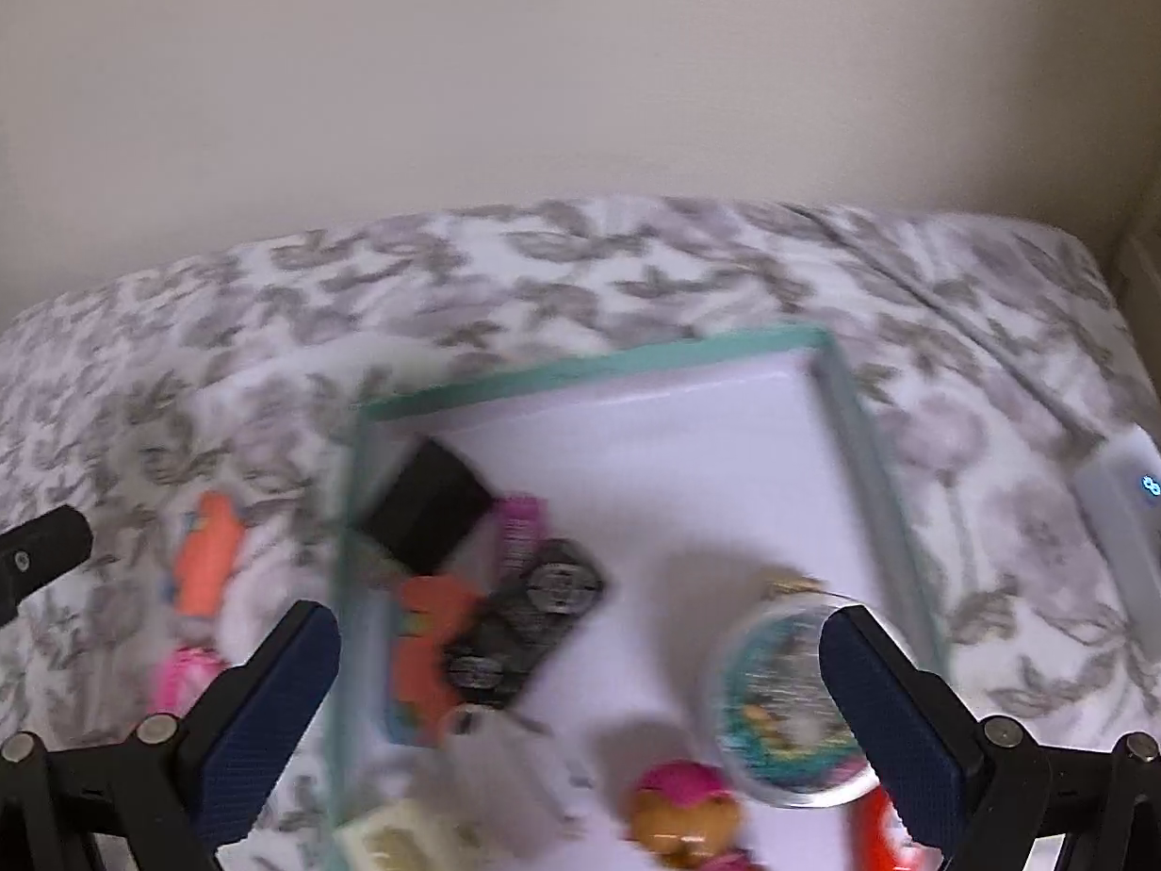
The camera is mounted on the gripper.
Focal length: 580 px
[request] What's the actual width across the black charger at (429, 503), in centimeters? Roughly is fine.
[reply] 5cm
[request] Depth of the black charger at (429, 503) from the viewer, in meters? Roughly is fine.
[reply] 0.22m
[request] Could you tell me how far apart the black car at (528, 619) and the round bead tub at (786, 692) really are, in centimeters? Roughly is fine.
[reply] 9cm
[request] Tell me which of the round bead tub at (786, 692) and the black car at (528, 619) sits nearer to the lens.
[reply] the round bead tub
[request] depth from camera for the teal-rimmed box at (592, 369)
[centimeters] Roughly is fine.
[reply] 26cm
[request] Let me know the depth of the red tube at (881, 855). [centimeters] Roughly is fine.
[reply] 14cm
